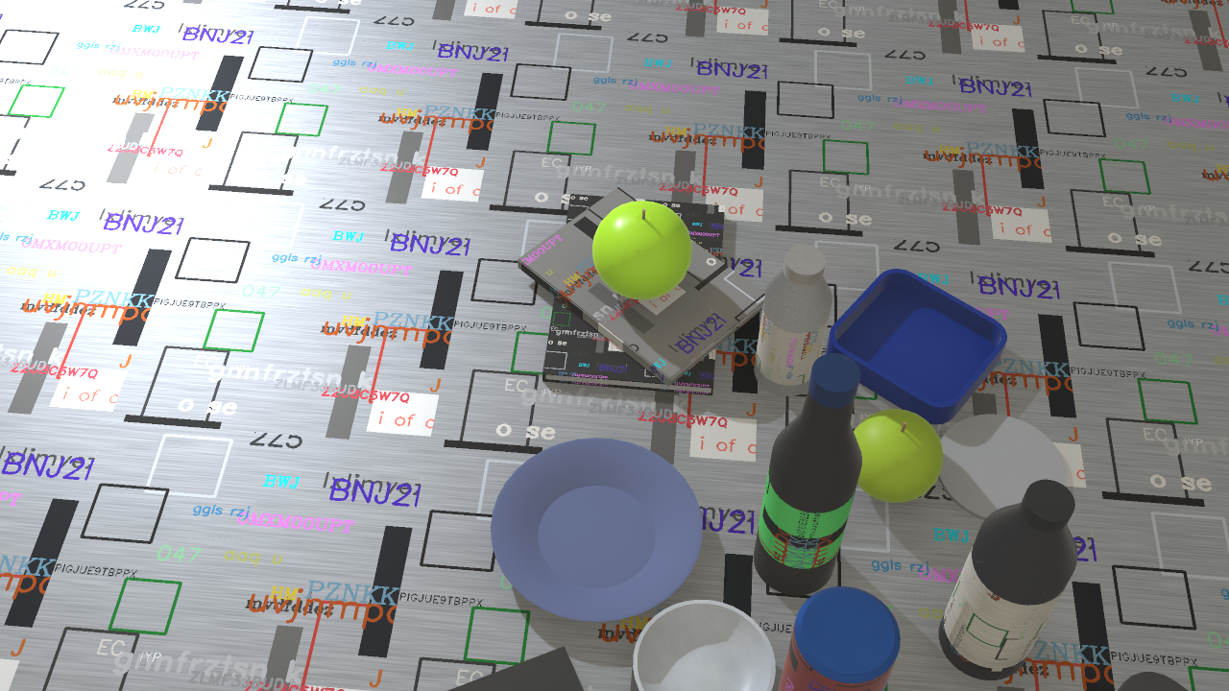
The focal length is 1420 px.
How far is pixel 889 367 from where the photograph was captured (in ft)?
3.80

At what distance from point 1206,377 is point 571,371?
1.703 ft

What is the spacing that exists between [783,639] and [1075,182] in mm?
548

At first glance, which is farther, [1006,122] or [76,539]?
[1006,122]

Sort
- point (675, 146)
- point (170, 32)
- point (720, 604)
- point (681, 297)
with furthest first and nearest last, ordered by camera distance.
1. point (170, 32)
2. point (675, 146)
3. point (681, 297)
4. point (720, 604)

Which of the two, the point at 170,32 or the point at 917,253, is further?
the point at 170,32

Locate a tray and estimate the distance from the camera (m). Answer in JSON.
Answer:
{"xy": [918, 345], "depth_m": 1.173}

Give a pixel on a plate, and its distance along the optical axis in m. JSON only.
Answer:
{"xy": [596, 530], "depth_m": 1.060}

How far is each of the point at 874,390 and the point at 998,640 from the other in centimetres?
25.9

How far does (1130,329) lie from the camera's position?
3.905 ft

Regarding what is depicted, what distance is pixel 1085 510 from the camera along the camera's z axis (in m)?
1.08

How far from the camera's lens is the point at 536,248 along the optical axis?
1.21 m

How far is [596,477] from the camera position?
108.5cm

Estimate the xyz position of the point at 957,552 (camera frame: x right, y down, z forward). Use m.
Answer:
(0.256, 0.154, 1.057)

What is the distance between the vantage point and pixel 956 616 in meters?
0.97

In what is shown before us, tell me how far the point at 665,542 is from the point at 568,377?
0.560ft

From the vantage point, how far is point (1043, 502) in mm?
864

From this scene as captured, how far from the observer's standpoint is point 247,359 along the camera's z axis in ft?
3.80

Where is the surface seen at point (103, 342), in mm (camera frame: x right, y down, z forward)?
(-421, -3, 1168)
